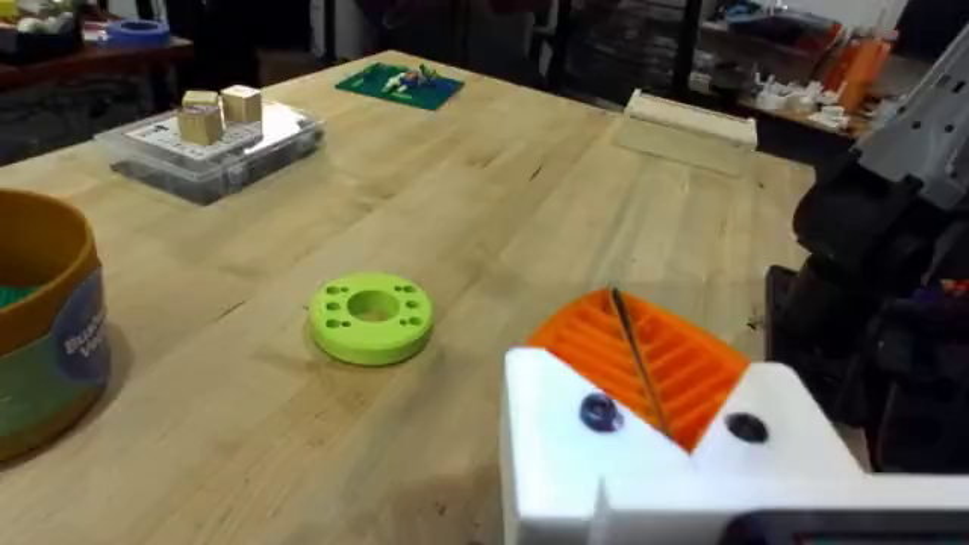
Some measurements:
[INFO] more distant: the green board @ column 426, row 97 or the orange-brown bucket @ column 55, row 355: The green board
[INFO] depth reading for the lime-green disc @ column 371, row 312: 42 cm
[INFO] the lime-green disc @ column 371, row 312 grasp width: 9 cm
